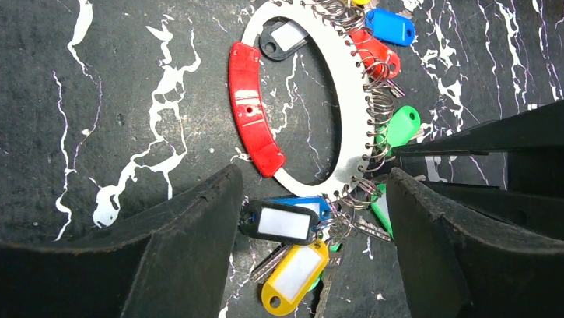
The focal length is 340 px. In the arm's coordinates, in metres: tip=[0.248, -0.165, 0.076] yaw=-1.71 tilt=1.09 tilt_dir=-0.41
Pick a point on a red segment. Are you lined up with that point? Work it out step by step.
Red segment: pixel (263, 150)
Going straight down, the gripper lands at: (269, 176)
Offset right in the picture ≈ -0.005 m
Offset up in the picture ≈ 0.015 m
Picture right, in the arm's axes = (cos(yaw), sin(yaw)) = (cos(-1.71), sin(-1.71)) = (-0.139, -0.990)
Picture up, in the arm's axes = (-sin(yaw), cos(yaw)) = (0.990, -0.139)
Move = offset right × picture right + offset up × picture up = -0.005 × (-0.139, -0.990) + 0.015 × (0.990, -0.139) = (0.016, 0.003) m
Target = tip + move = (0.248, -0.165) + (0.016, 0.003) = (0.264, -0.162) m
Distance to move = √(0.016² + 0.003²) = 0.016 m
Lined up (within 0.02 m)? 0.016 < 0.02, so yes
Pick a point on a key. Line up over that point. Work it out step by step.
Key: pixel (265, 267)
Going straight down, the gripper lands at: (269, 176)
Offset right in the picture ≈ 0.000 m
Offset up in the picture ≈ -0.053 m
Picture right, in the arm's axes = (cos(yaw), sin(yaw)) = (cos(-1.71), sin(-1.71)) = (-0.139, -0.990)
Picture up, in the arm's axes = (-sin(yaw), cos(yaw)) = (0.990, -0.139)
Move = offset right × picture right + offset up × picture up = 0.000 × (-0.139, -0.990) + (-0.053) × (0.990, -0.139) = (-0.052, 0.007) m
Target = tip + move = (0.248, -0.165) + (-0.052, 0.007) = (0.196, -0.158) m
Distance to move = √((-0.052)² + 0.007²) = 0.052 m
Lined up before moving (within 0.02 m)? 0.052 ≥ 0.02, so no
